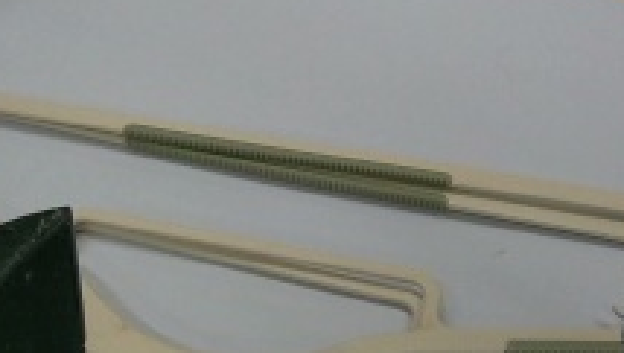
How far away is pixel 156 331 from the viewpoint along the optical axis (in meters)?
0.227

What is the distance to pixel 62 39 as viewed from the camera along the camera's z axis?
0.365 m

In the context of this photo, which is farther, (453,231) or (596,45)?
(596,45)

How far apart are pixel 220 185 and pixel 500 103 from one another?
0.144 metres

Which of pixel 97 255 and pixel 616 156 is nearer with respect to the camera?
pixel 97 255

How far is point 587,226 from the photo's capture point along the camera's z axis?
0.842ft

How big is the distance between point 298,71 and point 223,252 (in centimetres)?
12.6

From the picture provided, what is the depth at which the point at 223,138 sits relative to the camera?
291 mm

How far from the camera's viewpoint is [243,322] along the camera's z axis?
229mm

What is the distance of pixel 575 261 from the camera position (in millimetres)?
247

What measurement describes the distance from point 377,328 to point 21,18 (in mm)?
293

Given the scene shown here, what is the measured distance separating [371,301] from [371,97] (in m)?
0.122

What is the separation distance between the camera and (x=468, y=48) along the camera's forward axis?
35.1cm

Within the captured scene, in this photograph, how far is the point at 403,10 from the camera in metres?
0.380

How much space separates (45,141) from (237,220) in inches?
4.30

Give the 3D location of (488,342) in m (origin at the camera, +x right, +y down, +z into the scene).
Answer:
(0.060, 0.057, 0.216)

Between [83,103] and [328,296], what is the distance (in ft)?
0.562

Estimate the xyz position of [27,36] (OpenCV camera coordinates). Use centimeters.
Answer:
(-16.6, -8.2, 36.7)

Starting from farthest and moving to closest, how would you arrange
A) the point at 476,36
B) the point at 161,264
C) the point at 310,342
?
the point at 476,36 > the point at 161,264 > the point at 310,342

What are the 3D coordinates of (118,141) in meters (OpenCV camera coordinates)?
(-0.091, -0.016, 0.296)

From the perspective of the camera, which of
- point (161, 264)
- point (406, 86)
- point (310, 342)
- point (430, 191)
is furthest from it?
point (406, 86)

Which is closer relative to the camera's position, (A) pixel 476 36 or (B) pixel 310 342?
(B) pixel 310 342

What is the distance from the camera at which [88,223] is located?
25.9 cm
